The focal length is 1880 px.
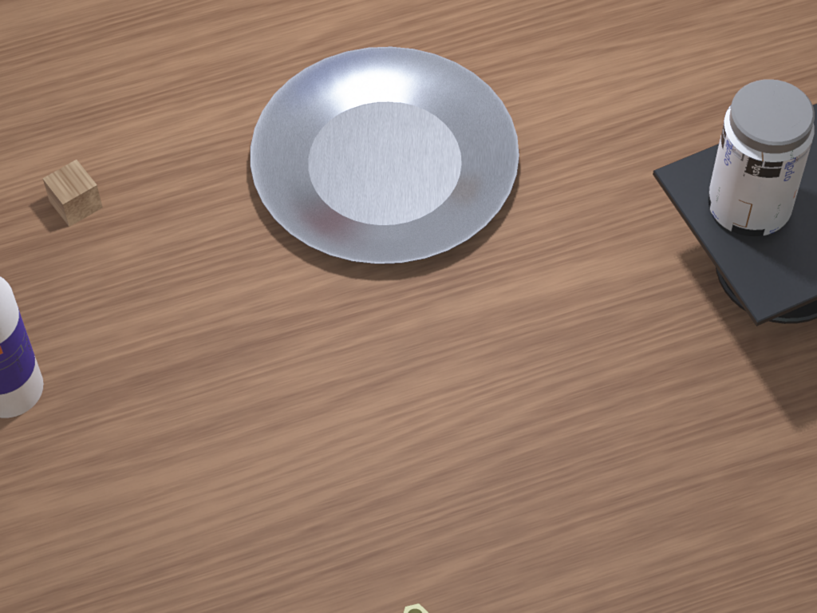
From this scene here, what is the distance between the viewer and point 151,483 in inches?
62.23

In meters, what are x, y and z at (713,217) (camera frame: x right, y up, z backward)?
(0.258, 0.075, -1.595)

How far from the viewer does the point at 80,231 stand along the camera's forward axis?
171.6cm

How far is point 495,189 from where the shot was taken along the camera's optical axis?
1.716 metres

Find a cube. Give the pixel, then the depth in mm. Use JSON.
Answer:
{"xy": [73, 192], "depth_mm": 1695}

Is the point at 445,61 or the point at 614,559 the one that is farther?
the point at 445,61

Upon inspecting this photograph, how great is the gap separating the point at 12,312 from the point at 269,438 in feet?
0.799

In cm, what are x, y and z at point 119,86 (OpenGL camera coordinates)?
(-27.7, 21.0, -180.5)

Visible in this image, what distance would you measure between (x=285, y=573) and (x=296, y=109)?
1.529 feet

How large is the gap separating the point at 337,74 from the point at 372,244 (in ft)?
0.644

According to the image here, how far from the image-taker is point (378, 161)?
1750 millimetres

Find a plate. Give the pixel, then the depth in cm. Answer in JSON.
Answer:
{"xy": [384, 155], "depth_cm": 175.4}

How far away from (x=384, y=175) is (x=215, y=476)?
33.8 cm

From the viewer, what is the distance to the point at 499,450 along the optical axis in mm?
1594

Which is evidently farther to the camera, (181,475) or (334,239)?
(334,239)

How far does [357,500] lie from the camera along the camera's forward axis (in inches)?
61.82

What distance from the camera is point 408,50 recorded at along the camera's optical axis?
179.8 centimetres

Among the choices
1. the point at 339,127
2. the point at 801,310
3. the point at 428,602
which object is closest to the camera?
the point at 428,602

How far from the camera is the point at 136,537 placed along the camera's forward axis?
5.100 ft
